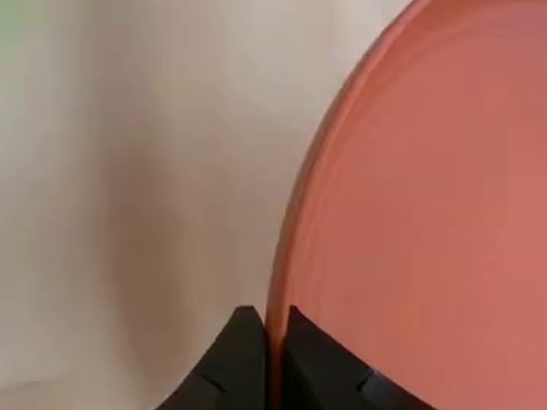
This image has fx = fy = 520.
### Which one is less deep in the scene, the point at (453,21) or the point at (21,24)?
The point at (453,21).

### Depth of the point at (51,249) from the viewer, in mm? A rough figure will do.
181 millimeters.

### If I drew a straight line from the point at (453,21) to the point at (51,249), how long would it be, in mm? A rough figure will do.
146 millimeters.

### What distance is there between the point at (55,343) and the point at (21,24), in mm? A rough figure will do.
114 millimeters.

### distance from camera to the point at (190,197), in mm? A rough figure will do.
207 millimeters.

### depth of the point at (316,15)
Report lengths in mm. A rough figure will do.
232 millimeters.

